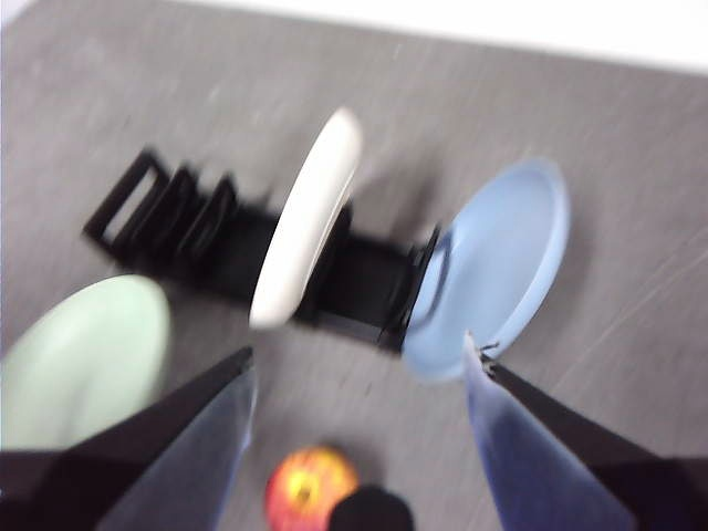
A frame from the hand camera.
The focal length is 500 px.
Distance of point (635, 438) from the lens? 0.419 m
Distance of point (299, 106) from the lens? 0.652 m
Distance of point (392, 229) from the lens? 0.545 m
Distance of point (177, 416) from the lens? 0.090 m
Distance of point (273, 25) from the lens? 0.743 m
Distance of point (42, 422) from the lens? 0.405 m
